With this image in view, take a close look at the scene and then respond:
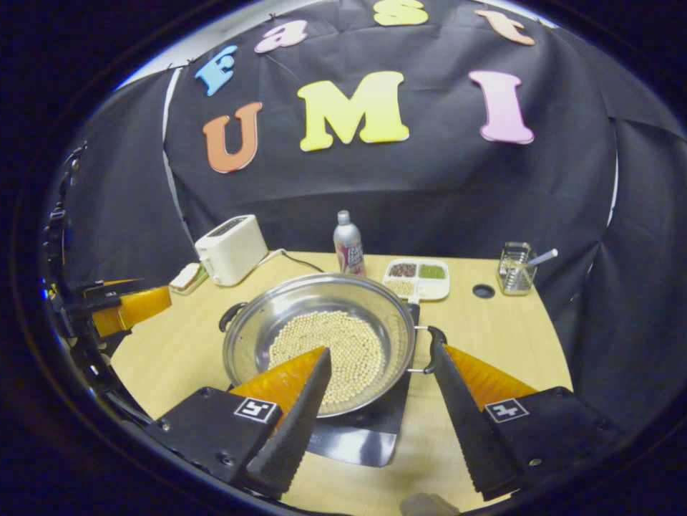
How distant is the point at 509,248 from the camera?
1.355 ft

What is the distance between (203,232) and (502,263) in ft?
4.094

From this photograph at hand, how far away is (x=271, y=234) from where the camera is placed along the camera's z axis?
0.891 m

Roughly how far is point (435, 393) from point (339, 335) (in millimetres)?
175

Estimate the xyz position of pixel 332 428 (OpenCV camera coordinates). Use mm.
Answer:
(-26, 237, 210)

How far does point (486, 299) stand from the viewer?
1.353 ft

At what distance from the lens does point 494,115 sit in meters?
0.414

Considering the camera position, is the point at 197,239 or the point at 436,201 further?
the point at 197,239

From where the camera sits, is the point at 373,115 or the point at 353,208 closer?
the point at 373,115

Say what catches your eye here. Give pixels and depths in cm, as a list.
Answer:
- cooktop (357,436): 19.5 cm
- worktop (494,337): 32.2 cm
- utensil holder (514,267): 37.6 cm
- divided tray (416,276): 52.6 cm

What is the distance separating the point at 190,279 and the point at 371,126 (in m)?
0.801

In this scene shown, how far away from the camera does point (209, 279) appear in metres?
0.733

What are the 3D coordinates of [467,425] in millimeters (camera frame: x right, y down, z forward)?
(48, 81, 61)

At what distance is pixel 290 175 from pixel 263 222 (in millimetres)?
247

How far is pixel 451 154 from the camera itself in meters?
0.533

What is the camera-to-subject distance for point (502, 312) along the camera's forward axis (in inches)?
14.48

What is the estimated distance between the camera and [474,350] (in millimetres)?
314

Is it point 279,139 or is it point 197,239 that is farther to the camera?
point 197,239
